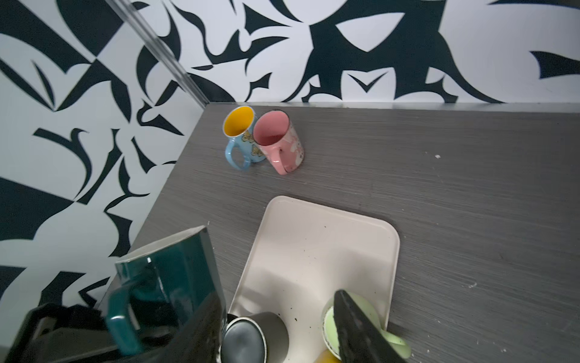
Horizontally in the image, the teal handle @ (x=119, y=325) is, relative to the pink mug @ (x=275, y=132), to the left.
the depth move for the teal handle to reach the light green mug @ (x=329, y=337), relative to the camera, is farther
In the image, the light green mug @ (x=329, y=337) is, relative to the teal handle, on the right.
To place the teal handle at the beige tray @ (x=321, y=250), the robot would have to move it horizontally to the right in the image.
